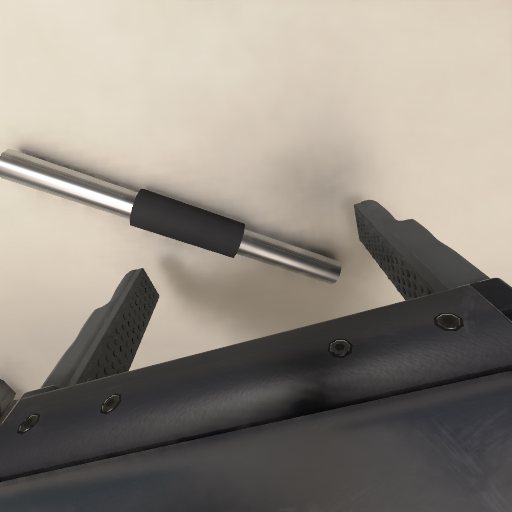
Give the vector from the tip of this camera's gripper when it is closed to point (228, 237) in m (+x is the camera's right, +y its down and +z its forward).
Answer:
(-0.012, -0.009, 0.012)

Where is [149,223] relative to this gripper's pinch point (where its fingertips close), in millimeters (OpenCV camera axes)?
(-54, -16, 5)

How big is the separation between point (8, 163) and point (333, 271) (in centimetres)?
18.1

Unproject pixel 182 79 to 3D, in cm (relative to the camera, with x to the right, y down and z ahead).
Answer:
(-3.5, -8.5, 14.5)

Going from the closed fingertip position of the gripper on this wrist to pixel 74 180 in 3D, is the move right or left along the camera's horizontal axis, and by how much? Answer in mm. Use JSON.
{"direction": "left", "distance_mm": 89}

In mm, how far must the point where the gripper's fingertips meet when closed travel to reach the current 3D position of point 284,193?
44

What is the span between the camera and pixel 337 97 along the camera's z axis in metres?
0.151

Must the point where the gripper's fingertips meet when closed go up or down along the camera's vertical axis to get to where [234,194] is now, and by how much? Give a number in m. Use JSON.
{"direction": "up", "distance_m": 0.034}

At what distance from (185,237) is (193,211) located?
1.5 cm

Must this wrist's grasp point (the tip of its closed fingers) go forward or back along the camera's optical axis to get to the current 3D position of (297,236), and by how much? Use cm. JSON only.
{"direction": "forward", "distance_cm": 3.2}

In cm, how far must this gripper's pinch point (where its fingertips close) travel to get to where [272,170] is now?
4.9

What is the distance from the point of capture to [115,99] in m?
0.148

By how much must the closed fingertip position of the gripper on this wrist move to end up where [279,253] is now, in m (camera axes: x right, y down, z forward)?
(0.017, 0.000, 0.021)

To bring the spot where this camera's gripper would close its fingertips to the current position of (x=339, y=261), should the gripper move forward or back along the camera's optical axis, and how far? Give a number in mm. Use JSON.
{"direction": "forward", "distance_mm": 42}

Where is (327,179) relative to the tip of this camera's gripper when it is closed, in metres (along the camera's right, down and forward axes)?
(0.044, -0.042, 0.015)

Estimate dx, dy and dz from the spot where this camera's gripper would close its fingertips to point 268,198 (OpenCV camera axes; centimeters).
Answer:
(1.1, -3.2, 2.0)

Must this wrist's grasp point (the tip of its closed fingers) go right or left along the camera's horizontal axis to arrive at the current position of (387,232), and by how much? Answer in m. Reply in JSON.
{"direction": "right", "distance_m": 0.053}

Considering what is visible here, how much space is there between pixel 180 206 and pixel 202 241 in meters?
0.022

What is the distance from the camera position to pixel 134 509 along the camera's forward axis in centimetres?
4.5

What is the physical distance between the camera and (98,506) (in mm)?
47
